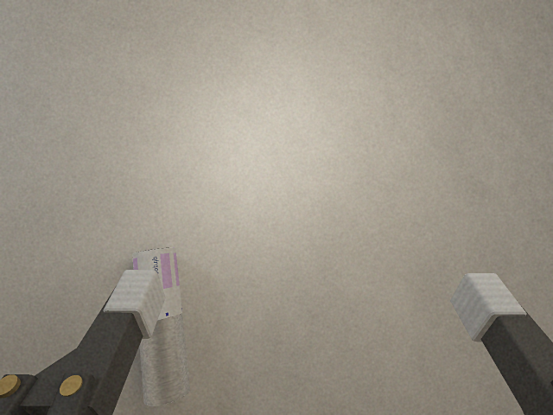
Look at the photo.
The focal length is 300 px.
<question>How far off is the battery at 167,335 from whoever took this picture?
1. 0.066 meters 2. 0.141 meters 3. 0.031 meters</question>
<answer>2. 0.141 meters</answer>
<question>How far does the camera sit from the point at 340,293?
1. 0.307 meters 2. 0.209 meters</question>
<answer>2. 0.209 meters</answer>
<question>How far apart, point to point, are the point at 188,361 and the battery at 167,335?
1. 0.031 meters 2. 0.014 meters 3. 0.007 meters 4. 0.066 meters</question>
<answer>1. 0.031 meters</answer>
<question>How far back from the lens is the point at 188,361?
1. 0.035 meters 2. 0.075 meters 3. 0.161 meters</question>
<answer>3. 0.161 meters</answer>
